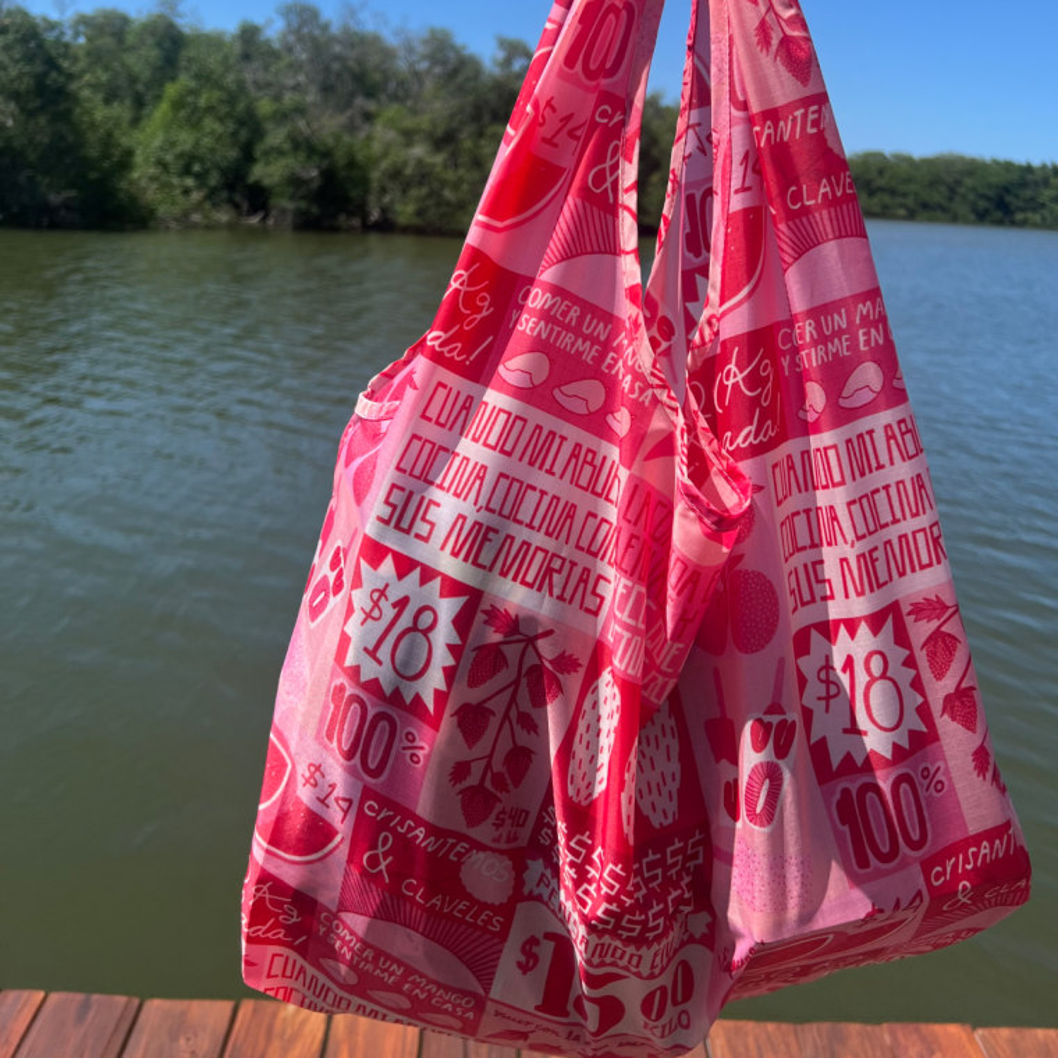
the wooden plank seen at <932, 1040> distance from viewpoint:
153 cm
